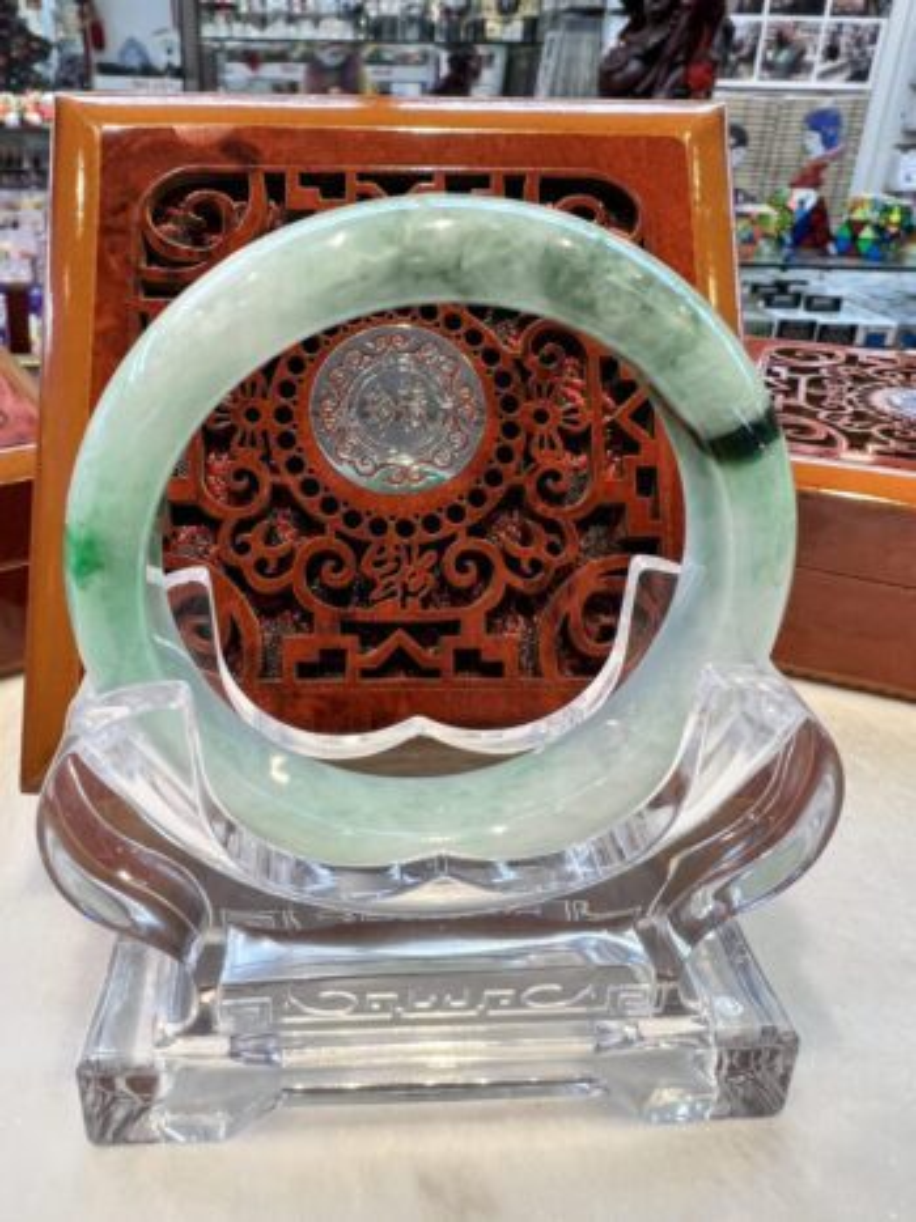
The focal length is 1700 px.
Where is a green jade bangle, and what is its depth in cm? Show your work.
Position in the image: (412, 278)
Endpoints: (66, 524), (794, 514)
Size in pixels = sqrt((794 - 66)^2 + (524 - 514)^2) = 728 px
Physical size: about 7.5 cm
Distance from the camera = focal length * physical size / size in pixels = 1700 * 7.5 / 728 = 17.5 cm
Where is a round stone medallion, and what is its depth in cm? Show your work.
Position in the image: (399, 409)
Endpoints: (312, 391), (485, 427)
Size in pixels = sqrt((485 - 312)^2 + (427 - 391)^2) = 177 px
Physical size: about 2.3 cm
Distance from the camera = focal length * physical size / size in pixels = 1700 * 2.3 / 177 = 22.1 cm
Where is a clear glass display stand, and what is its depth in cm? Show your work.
Position in the image: (433, 927)
Endpoints: (119, 951), (810, 864)
Size in pixels = sqrt((810 - 119)^2 + (951 - 864)^2) = 696 px
Physical size: about 7.6 cm
Distance from the camera = focal length * physical size / size in pixels = 1700 * 7.6 / 696 = 18.6 cm
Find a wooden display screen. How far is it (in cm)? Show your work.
Position in the image: (302, 443)
Endpoints: (286, 103), (469, 720)
Size in pixels = sqrt((469 - 286)^2 + (720 - 103)^2) = 644 px
Physical size: about 8.5 cm
Distance from the camera = focal length * physical size / size in pixels = 1700 * 8.5 / 644 = 22.4 cm
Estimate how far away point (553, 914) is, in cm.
19.4
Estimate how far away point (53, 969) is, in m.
0.202
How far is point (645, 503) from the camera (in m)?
0.226
